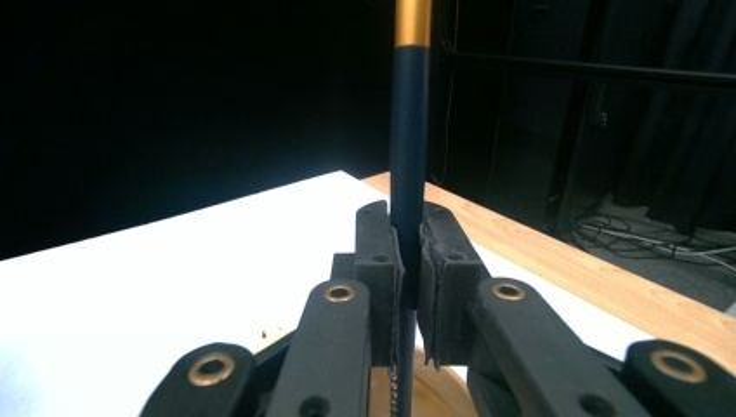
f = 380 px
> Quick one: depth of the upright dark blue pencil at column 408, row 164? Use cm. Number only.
9.0
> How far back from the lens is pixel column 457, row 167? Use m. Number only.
1.439
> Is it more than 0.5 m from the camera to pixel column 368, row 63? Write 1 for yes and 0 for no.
1
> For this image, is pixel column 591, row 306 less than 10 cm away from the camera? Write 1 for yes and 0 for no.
0
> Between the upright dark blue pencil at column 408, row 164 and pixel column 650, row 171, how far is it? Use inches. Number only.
79.0
